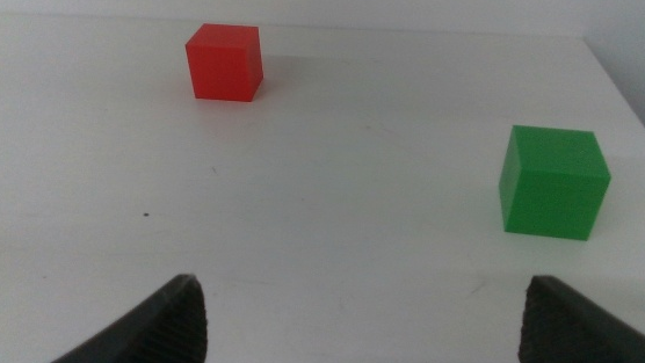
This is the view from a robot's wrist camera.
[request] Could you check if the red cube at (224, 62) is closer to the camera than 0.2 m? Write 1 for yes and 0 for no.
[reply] 0
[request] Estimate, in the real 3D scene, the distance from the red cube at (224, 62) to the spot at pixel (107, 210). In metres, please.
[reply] 0.170
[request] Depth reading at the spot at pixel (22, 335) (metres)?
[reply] 0.274
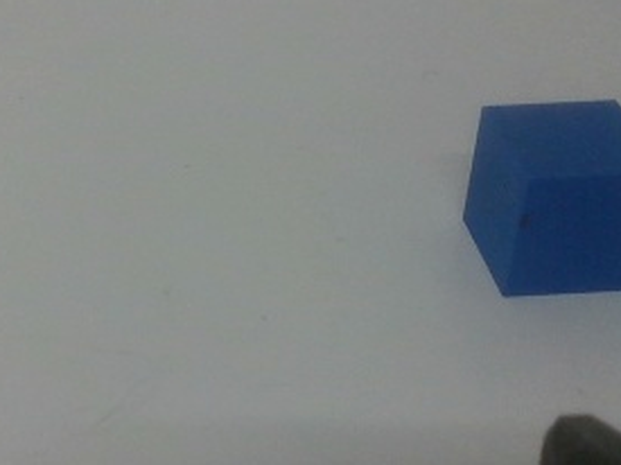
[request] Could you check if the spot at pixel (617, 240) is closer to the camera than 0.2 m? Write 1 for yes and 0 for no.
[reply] 0
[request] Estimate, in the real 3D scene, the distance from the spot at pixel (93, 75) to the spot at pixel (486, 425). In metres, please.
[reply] 0.288
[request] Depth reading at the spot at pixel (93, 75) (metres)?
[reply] 0.512
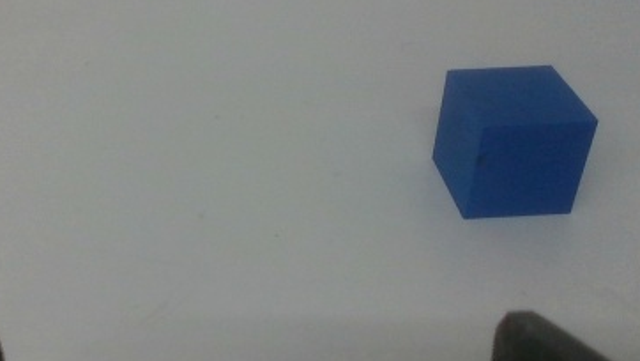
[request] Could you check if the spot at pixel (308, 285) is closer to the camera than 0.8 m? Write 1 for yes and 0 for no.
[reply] 1
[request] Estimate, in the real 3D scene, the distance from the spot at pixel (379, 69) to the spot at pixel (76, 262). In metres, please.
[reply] 0.234
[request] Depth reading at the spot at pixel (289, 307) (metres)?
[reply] 0.322
